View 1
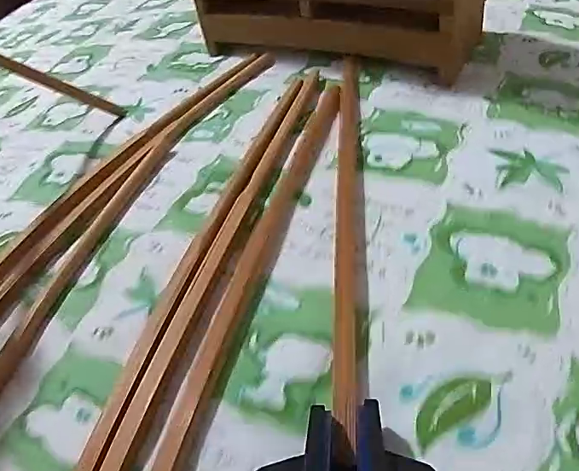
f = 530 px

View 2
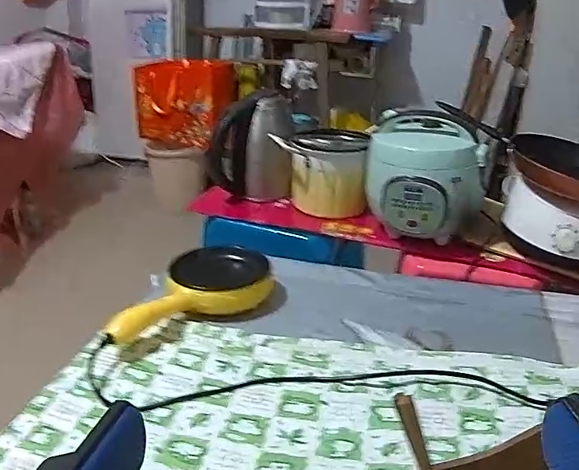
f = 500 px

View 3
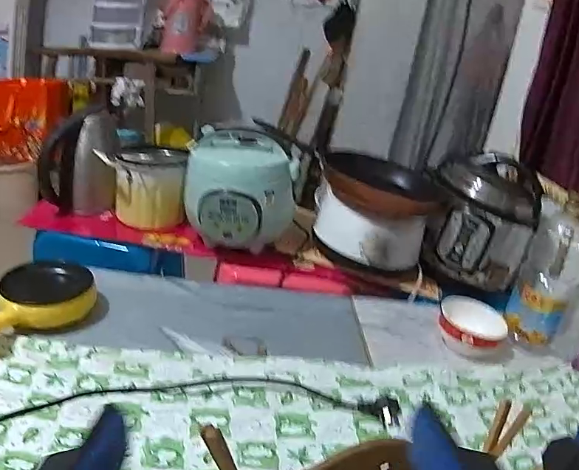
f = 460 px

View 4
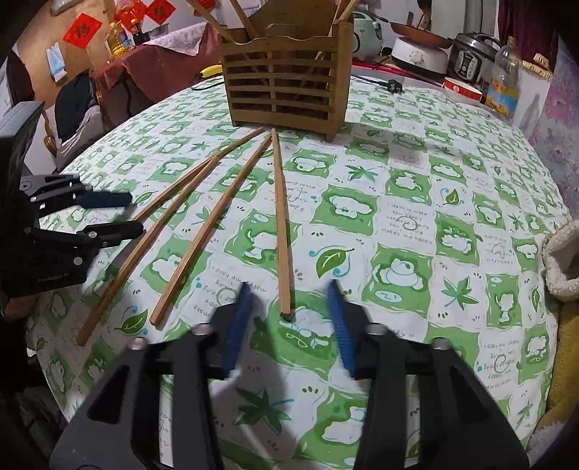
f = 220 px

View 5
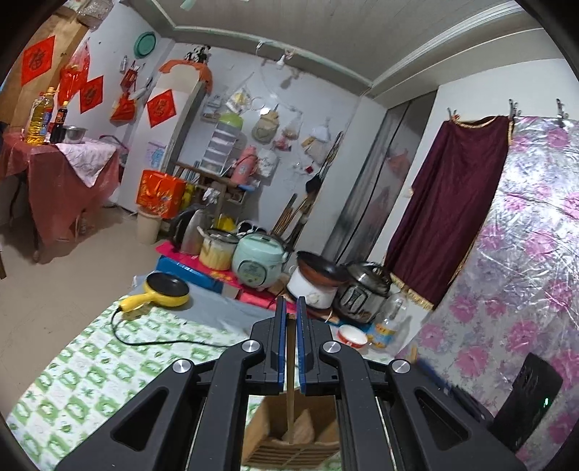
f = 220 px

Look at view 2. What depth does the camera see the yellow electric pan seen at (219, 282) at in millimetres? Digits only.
662

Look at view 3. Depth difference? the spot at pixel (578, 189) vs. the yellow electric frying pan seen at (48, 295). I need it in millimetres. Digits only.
259

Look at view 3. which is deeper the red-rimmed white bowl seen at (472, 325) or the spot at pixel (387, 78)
spot at pixel (387, 78)

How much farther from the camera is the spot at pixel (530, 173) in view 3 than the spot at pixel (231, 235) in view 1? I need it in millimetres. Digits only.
704

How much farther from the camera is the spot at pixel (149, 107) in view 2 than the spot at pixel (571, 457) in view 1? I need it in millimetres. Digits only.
1834

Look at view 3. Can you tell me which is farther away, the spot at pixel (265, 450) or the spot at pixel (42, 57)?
spot at pixel (42, 57)

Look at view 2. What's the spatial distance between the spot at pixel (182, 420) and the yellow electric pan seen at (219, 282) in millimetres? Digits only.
237

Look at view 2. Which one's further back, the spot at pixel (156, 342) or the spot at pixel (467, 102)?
spot at pixel (467, 102)

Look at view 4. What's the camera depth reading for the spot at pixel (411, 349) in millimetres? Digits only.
63

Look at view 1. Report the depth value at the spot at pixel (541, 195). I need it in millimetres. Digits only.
162

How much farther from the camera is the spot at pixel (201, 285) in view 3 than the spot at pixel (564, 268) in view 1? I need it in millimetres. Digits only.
620

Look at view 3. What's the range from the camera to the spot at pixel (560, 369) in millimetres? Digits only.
659

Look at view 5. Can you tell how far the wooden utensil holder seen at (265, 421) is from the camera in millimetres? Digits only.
224

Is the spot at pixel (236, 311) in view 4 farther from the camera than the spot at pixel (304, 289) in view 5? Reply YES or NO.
NO.

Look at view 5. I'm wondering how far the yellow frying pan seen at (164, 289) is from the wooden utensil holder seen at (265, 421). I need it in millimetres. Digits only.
508

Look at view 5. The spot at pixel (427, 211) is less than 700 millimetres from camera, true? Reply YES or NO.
NO.

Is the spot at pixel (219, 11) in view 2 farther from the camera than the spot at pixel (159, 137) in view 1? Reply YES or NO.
YES.

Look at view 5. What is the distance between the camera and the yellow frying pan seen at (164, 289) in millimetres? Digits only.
584

